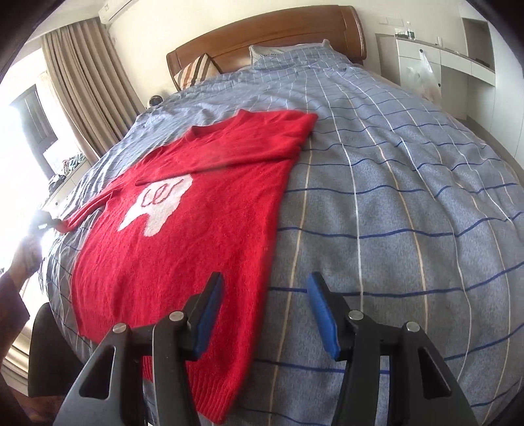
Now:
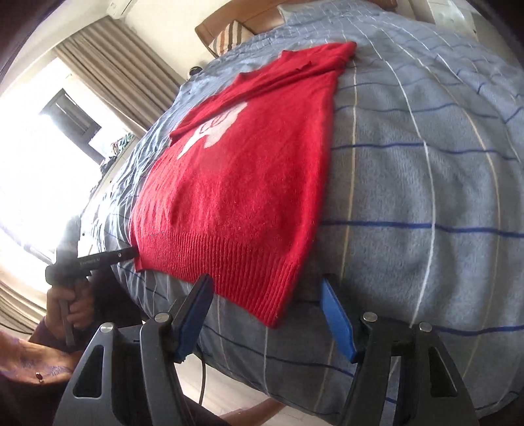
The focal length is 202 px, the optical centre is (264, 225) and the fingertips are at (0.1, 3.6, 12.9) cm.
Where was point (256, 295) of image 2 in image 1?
[201, 400]
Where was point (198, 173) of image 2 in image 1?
[138, 270]
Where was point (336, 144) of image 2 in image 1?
[274, 284]
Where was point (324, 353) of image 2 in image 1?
out of view
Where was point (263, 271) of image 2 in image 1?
[204, 386]
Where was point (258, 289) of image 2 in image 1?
[201, 397]
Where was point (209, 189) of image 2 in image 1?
[149, 296]
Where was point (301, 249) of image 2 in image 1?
[236, 380]
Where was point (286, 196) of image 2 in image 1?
[222, 334]
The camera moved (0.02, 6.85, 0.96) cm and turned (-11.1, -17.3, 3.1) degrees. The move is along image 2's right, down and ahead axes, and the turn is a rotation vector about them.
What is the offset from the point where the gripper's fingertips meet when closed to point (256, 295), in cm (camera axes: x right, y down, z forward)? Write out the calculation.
In image 1: (201, 400)
Lens distortion: too large to triangulate
Estimated depth: about 13.3 cm
Right of the camera: about -0.6 cm
Down from the camera: about 4.8 cm
Offset = (right, down, depth) - fingertips = (-0.6, 4.8, 13.3) - (0.1, 3.6, 12.9) = (-0.7, 1.2, 0.4) cm
Would closing now pinch that exact spot? maybe
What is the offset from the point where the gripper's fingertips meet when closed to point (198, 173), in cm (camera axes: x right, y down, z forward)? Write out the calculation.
In image 1: (138, 270)
Lens distortion: too large to triangulate
Estimated depth: about 20.1 cm
Right of the camera: about -7.0 cm
Down from the camera: about -5.5 cm
Offset = (right, down, depth) - fingertips = (-7.0, -5.5, 20.1) - (0.1, 3.6, 12.9) = (-7.1, -9.1, 7.2) cm
Would closing now pinch that exact spot? no
